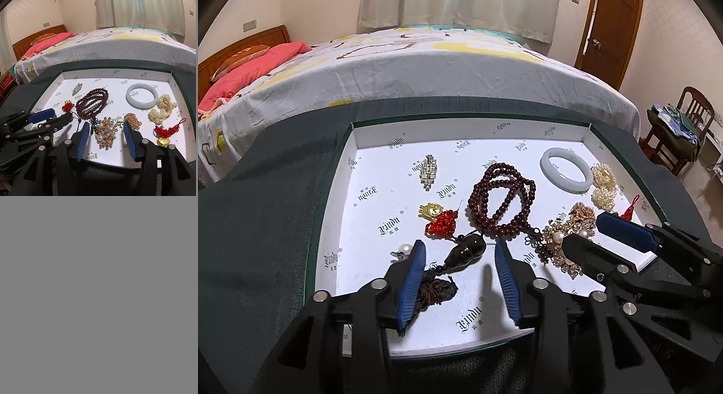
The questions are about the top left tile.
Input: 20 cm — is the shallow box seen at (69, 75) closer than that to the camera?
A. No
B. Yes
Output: A
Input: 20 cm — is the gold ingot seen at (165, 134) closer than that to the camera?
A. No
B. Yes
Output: B
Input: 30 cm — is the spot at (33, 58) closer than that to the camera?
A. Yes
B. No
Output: B
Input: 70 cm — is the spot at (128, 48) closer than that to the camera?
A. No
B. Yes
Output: B
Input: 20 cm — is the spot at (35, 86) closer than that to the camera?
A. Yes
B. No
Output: B
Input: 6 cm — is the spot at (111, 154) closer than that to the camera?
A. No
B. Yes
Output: A
